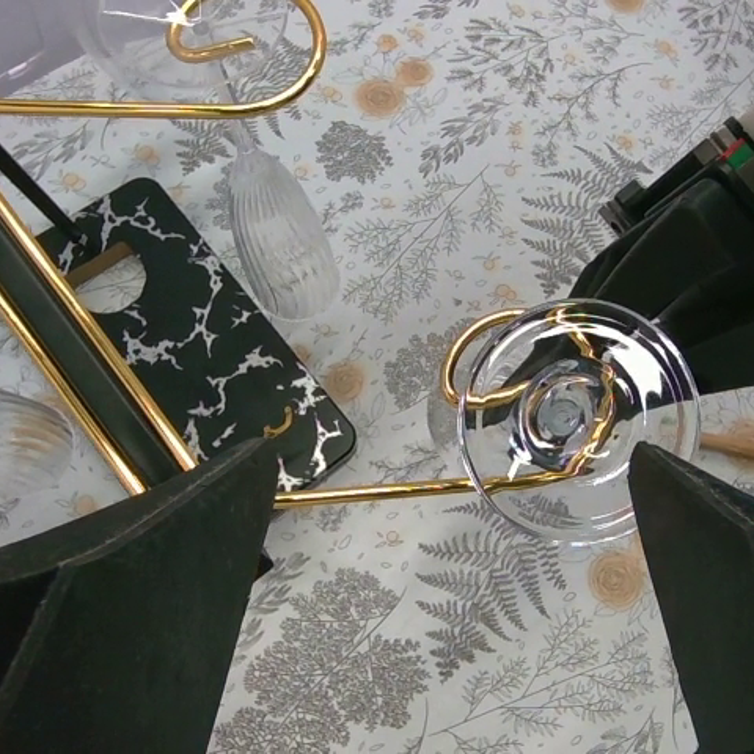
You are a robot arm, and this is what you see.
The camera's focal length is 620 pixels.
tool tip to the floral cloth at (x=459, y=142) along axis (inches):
16
